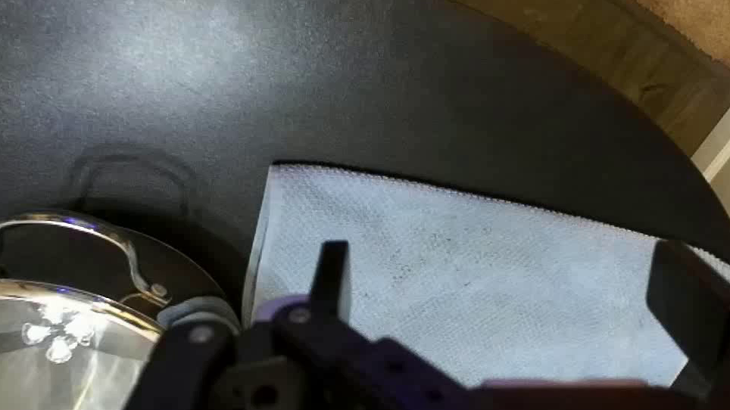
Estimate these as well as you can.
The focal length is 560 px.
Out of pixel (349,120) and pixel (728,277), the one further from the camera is pixel (728,277).
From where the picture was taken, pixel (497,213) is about 43.6 cm away.
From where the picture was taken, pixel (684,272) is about 13.5 cm away.
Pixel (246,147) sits 40.8 cm from the camera.
